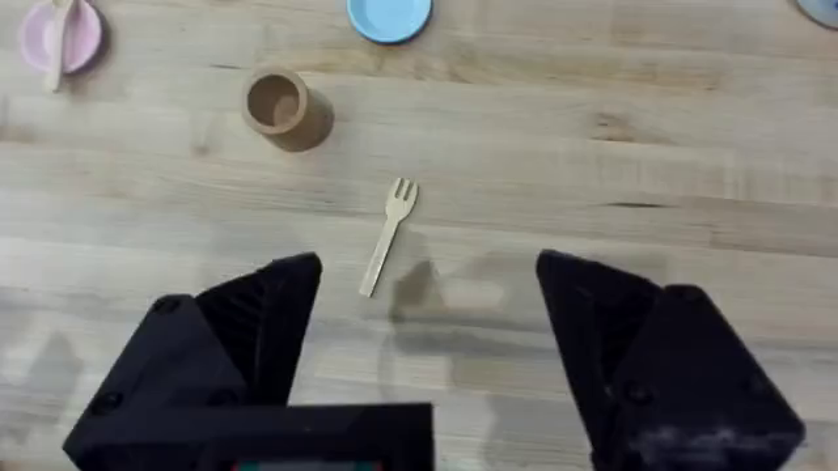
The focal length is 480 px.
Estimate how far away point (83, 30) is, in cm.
46.3
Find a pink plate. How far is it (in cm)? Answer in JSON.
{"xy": [83, 39], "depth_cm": 46.1}
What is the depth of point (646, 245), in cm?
42.8
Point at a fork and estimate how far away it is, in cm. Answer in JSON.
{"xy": [402, 195], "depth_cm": 43.7}
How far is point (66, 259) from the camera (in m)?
0.45
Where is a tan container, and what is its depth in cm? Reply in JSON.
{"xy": [275, 102], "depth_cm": 42.8}
